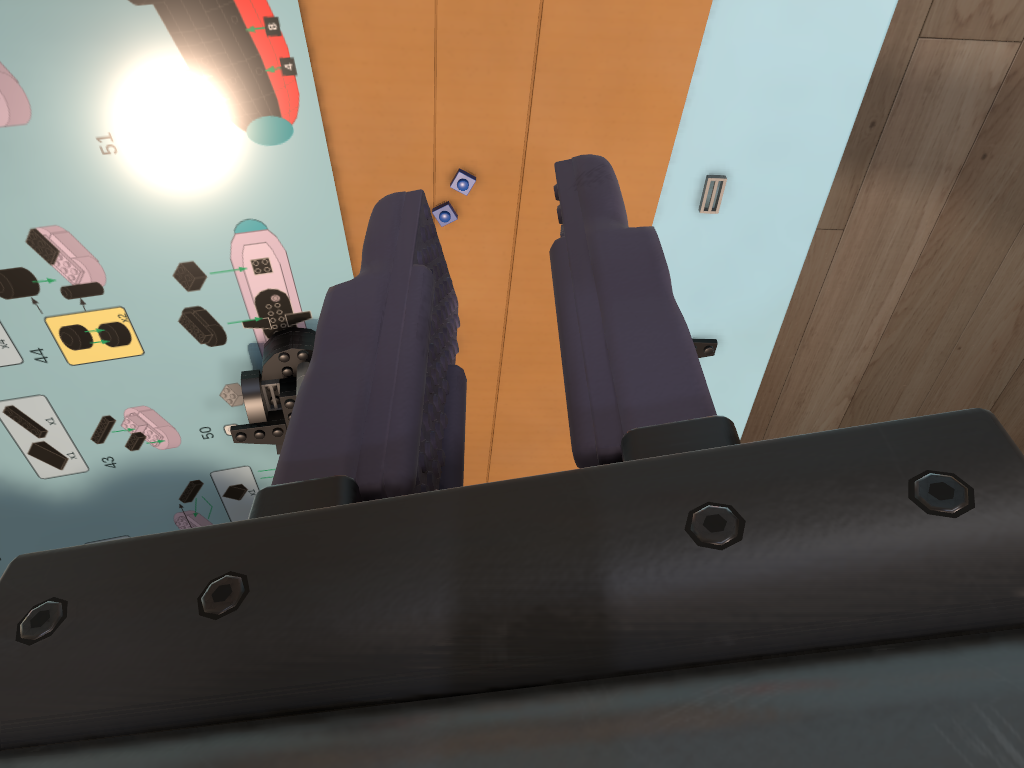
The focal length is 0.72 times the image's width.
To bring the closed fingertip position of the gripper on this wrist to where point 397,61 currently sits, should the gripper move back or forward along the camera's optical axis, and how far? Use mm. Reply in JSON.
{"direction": "forward", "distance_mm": 119}

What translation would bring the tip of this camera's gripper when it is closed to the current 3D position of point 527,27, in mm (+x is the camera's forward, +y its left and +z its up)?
(113, -7, 96)

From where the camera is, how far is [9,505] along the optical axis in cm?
36.8

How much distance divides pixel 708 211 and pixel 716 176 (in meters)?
0.015

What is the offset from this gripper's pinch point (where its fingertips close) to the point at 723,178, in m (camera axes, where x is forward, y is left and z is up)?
(0.152, -0.087, 0.053)

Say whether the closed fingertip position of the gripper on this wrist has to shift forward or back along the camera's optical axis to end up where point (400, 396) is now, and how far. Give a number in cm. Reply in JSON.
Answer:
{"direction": "back", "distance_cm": 5.2}

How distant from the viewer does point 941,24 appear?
3.189ft

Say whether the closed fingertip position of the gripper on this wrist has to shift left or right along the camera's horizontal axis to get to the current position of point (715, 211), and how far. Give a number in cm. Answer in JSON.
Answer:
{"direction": "right", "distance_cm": 8.7}

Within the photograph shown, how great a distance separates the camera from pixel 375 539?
68 millimetres

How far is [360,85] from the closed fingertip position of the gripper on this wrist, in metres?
0.158

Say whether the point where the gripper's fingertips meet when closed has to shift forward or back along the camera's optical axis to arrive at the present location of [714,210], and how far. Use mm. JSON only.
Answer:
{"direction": "forward", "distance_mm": 162}

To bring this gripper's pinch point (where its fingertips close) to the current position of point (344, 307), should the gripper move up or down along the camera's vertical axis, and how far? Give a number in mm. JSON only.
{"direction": "down", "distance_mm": 18}

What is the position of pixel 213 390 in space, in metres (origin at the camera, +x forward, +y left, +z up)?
(0.351, 0.140, -0.003)

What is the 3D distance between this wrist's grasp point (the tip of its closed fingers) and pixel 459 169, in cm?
15.7

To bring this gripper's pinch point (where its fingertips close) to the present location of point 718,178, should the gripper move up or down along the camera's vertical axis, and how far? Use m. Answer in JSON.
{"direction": "up", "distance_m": 0.053}

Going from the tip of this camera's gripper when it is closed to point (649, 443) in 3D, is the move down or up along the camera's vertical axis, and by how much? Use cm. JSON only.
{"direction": "down", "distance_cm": 3.6}

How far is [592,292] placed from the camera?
0.349 ft

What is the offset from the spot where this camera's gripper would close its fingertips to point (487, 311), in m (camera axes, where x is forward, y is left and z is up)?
(0.194, 0.009, 0.004)
